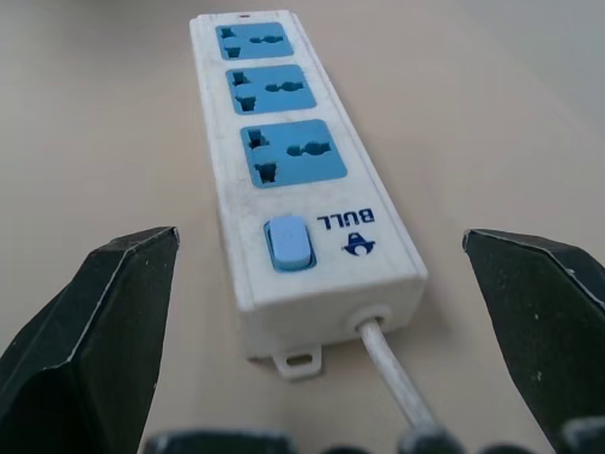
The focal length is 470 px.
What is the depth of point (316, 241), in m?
0.138
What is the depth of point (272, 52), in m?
0.208
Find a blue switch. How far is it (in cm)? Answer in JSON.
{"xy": [288, 238], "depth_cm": 13.4}
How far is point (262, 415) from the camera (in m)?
0.137
